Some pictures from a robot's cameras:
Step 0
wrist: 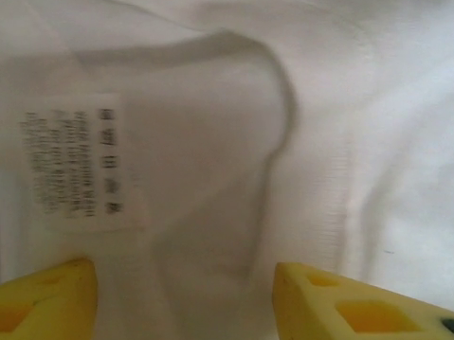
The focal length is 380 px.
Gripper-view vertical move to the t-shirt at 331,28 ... up
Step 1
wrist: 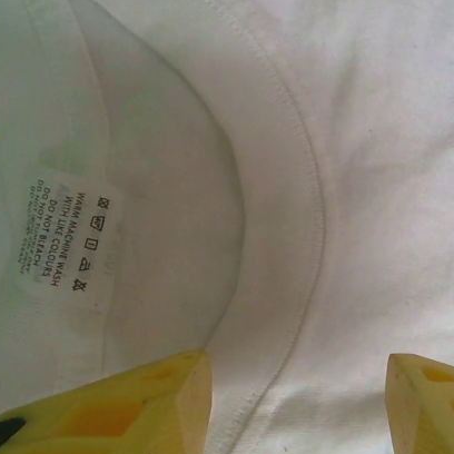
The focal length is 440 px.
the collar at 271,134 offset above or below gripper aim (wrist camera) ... 1.4 in up
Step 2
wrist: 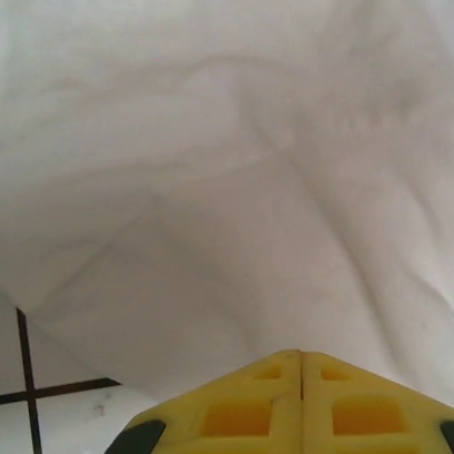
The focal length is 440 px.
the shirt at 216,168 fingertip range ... 4.1 in
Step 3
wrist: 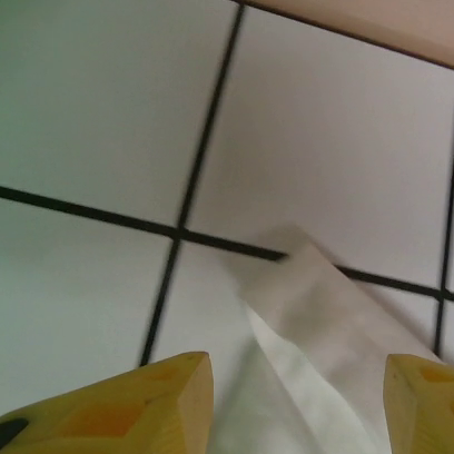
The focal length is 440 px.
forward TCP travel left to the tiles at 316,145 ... 3.7 in
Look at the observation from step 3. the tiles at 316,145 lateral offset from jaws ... 0.3 in to the right
